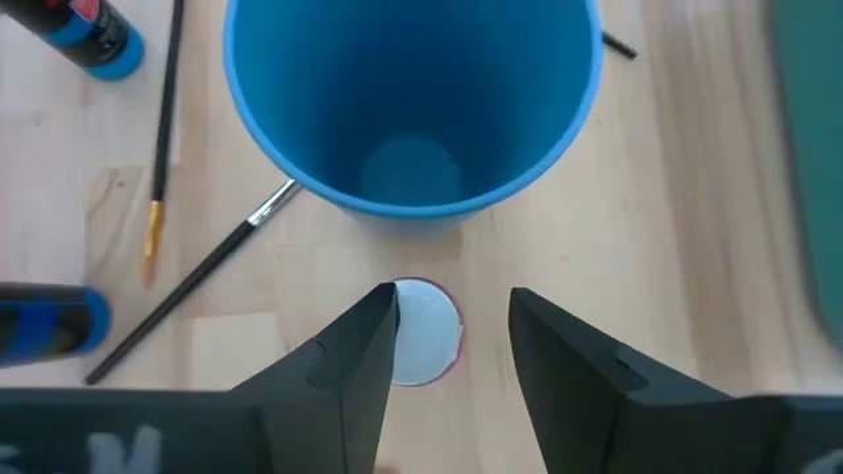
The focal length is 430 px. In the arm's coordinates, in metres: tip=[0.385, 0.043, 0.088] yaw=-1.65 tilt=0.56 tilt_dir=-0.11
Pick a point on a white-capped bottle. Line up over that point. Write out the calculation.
White-capped bottle: pixel (419, 328)
Where the gripper would land: (458, 312)
Offset right in the image ≈ -0.011 m
Offset up in the image ≈ -0.004 m
Image right, in the arm's axes = (cos(yaw), sin(yaw)) = (cos(-1.65), sin(-1.65)) = (-0.079, -0.997)
Image up, in the arm's axes = (-sin(yaw), cos(yaw)) = (0.997, -0.079)
Move = offset right × image right + offset up × image up = -0.011 × (-0.079, -0.997) + (-0.004) × (0.997, -0.079) = (-0.003, 0.011) m
Goal = tip + move = (0.385, 0.043) + (-0.003, 0.011) = (0.382, 0.054) m
Length of the move = √((-0.003)² + 0.011²) = 0.011 m
Lined up before moving (within 0.02 m)? 0.011 < 0.02, so yes
